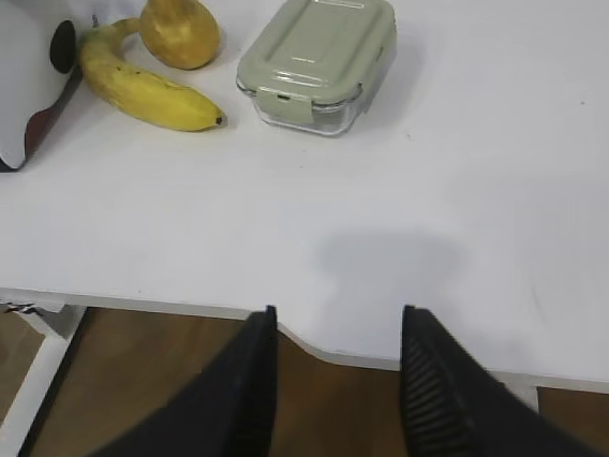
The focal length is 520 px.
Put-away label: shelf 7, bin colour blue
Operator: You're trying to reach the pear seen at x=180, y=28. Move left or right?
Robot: left
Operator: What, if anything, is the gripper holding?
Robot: The gripper isn't holding anything.
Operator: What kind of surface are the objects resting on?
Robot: A white tabletop
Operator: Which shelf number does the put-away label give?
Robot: The label gives shelf 7.
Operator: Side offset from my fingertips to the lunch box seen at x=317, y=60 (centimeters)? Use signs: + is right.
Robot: -0.8
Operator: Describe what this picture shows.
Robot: A gripper's two dark fingers point toward a white table with a banana, a rounded yellowish fruit, a clear container with a pale green lid, and part of a white and black object at the left edge.
